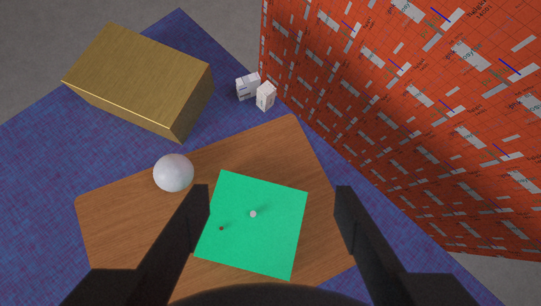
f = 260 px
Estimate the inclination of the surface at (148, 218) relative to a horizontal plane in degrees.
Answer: 0°
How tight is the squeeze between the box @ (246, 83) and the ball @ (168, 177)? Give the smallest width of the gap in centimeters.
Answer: 15.9 centimeters
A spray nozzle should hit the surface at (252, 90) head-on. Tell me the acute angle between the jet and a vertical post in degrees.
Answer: 90°
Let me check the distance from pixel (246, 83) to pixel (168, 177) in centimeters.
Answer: 21.7 centimeters
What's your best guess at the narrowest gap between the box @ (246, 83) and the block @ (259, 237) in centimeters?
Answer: 15.8 centimeters
